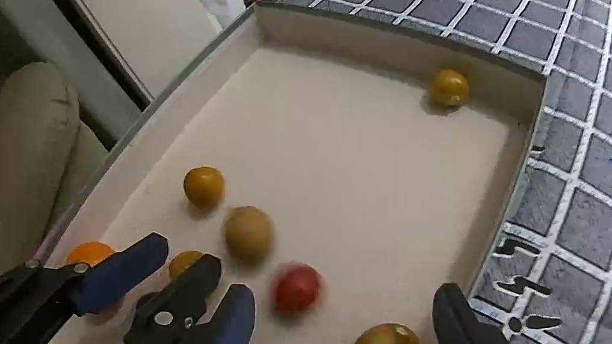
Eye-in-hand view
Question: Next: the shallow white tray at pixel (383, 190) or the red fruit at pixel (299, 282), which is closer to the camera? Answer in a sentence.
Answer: The closer one is the red fruit.

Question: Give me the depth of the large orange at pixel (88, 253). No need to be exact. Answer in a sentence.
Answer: That's 0.17m.

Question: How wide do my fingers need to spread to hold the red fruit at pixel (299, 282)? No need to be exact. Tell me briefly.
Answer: Somewhere near 0.02m.

